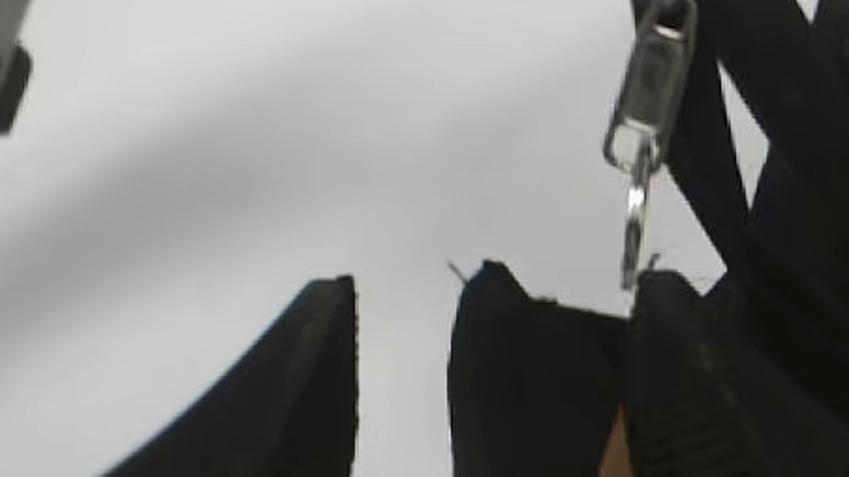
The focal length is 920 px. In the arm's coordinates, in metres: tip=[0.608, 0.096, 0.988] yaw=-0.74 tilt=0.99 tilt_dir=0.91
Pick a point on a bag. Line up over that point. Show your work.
Bag: at (528, 459)
Where the gripper would land: (532, 472)
Gap right in the image ≈ -0.001 m
Gap up in the image ≈ 0.003 m
Image right, in the arm's axes = (cos(yaw), sin(yaw)) = (cos(-0.74), sin(-0.74)) = (0.738, -0.674)
Image up, in the arm's axes = (-sin(yaw), cos(yaw)) = (0.674, 0.738)
Move = gap right * image right + gap up * image up = -0.001 * (0.738, -0.674) + 0.003 * (0.674, 0.738) = (0.001, 0.003) m
New position = tip + move = (0.608, 0.096) + (0.001, 0.003) = (0.609, 0.099) m
Length of the move = sqrt(0.001^2 + 0.003^2) = 0.003 m
Lined up to begin with (within 0.02 m)? 0.003 < 0.02, so yes
